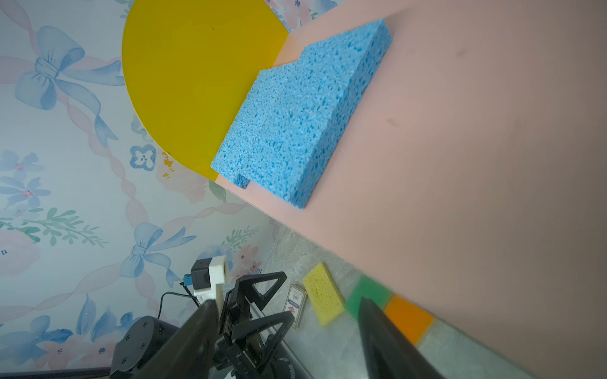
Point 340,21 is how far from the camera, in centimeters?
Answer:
19.4 cm.
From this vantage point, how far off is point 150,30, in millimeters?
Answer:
191 mm.
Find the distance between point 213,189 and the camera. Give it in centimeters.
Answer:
63.8 cm.
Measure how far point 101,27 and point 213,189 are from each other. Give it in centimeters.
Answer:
40.5 cm.
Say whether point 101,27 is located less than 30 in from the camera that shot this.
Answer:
Yes.
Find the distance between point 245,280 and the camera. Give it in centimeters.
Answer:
37.4 cm.
